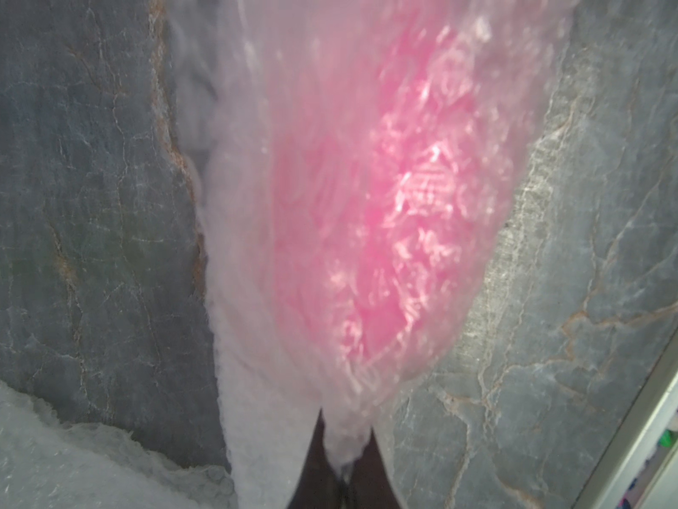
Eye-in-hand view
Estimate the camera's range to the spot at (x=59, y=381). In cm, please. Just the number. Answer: 21
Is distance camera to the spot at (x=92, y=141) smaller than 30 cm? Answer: Yep.
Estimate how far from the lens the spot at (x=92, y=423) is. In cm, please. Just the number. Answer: 21
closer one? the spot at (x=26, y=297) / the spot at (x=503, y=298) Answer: spot at (x=503, y=298)
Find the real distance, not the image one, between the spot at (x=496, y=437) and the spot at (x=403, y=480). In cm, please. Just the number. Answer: 6
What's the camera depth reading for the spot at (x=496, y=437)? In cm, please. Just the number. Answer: 16
